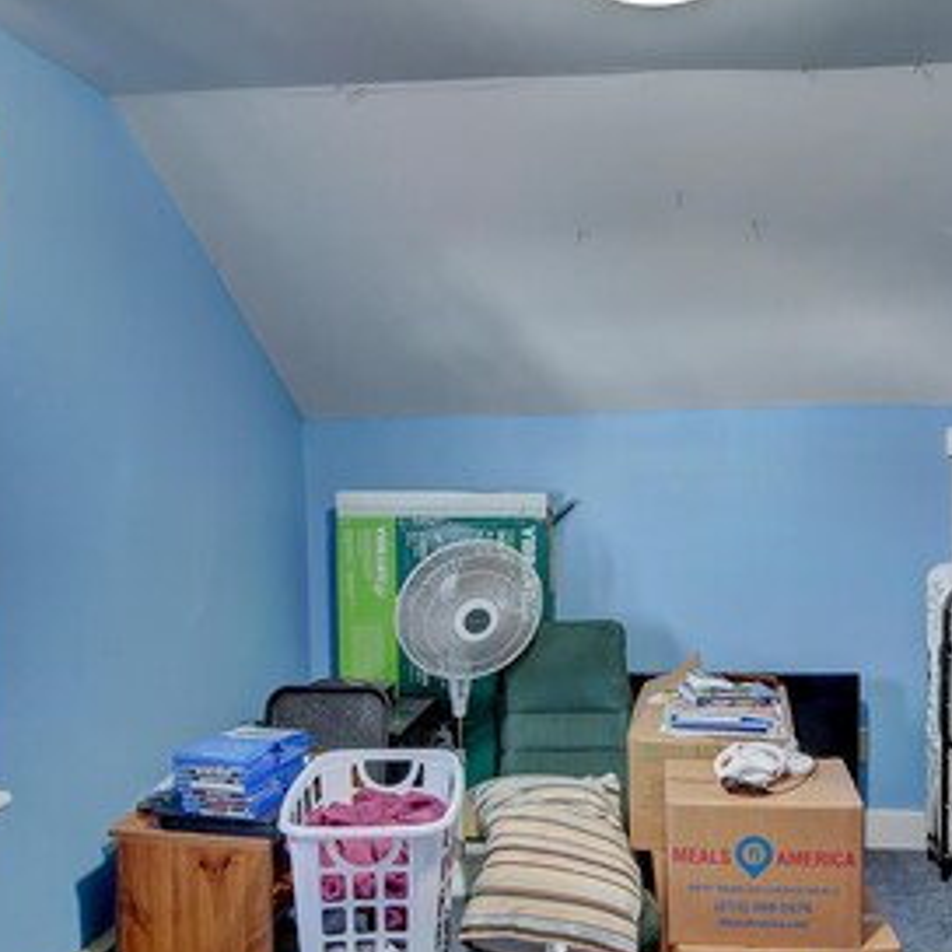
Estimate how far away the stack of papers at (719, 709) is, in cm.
298.0
